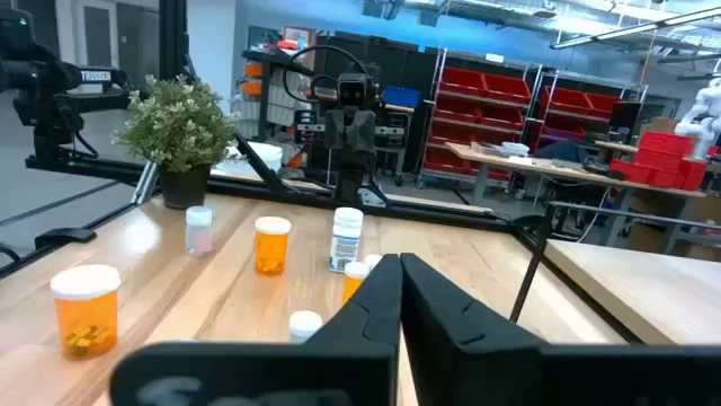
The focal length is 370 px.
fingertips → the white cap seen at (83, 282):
29.9 centimeters
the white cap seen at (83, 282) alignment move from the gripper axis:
23.4 centimeters left / 10.4 centimeters down
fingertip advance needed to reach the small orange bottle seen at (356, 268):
25.2 centimeters
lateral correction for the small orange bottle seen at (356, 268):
left
